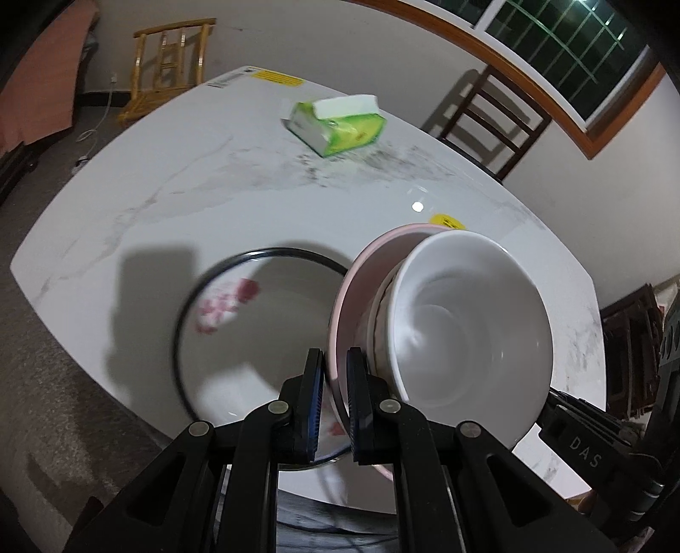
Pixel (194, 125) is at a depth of 33 cm.
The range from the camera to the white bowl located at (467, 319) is 16 cm.
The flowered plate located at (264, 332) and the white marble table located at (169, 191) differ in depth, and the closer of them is the flowered plate.
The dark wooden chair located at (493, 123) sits 83 cm from the camera.
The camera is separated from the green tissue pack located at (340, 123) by 33 cm.
